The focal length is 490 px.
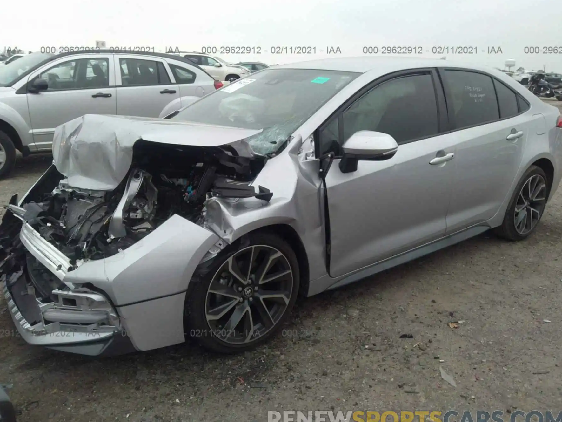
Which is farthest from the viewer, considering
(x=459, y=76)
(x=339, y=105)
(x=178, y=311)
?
(x=459, y=76)

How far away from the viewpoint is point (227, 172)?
106 inches

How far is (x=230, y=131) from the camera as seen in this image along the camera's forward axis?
270 cm

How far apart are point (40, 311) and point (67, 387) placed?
0.41 metres

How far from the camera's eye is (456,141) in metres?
3.54

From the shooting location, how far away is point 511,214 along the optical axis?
4256mm

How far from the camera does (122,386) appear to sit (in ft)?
8.09

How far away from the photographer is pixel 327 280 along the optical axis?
3000 millimetres

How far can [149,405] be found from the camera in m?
2.33

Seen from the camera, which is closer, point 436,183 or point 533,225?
point 436,183

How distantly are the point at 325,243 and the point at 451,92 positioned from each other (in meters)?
1.67

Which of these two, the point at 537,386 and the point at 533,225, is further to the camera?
the point at 533,225

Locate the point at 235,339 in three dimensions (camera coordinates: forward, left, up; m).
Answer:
(2.64, 0.25, -0.70)

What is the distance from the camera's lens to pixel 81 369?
8.46 feet

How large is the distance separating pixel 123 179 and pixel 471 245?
126 inches

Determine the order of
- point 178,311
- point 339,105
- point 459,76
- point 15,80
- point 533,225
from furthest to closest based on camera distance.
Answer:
point 15,80, point 533,225, point 459,76, point 339,105, point 178,311

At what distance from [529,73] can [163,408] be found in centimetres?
2865

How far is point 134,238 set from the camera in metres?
2.42

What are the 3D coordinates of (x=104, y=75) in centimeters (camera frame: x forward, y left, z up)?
(701, 255, 196)

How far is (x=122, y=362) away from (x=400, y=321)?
1.73m

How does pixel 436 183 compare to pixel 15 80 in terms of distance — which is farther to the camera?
pixel 15 80

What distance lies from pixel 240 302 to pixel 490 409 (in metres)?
1.37

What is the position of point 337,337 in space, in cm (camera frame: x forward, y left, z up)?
(294, -35, -77)
